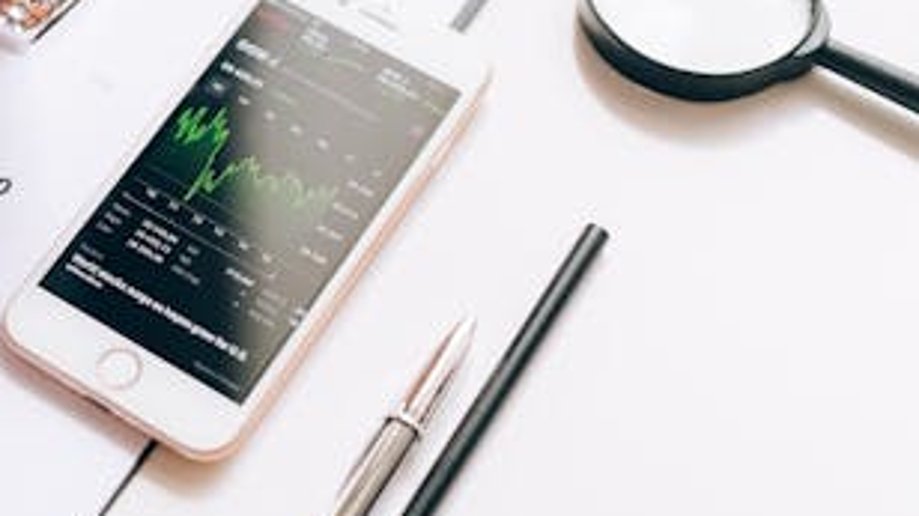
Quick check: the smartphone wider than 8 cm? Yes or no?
no
